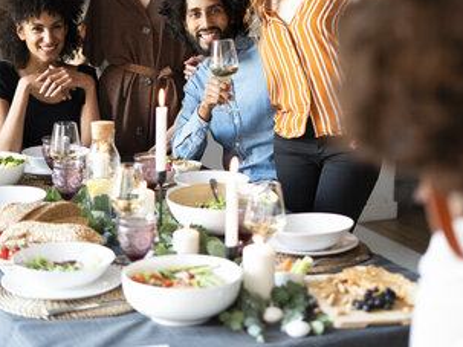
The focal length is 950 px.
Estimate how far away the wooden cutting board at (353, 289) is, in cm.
166.1
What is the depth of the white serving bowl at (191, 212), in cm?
206.8
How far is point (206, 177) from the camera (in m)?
2.477
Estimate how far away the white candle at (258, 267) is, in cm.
166.4
